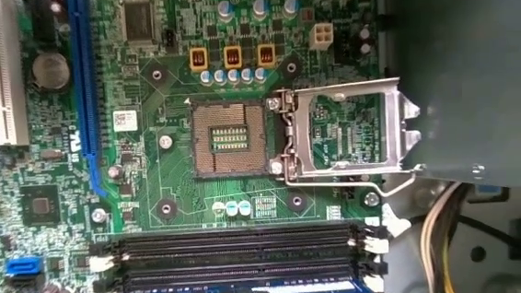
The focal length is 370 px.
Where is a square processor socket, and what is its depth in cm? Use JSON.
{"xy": [229, 130], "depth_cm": 20.3}
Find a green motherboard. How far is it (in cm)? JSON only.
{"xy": [194, 41], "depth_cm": 19.9}
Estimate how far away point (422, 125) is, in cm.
17.8
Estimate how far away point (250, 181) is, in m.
0.207
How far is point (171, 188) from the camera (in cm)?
20.7
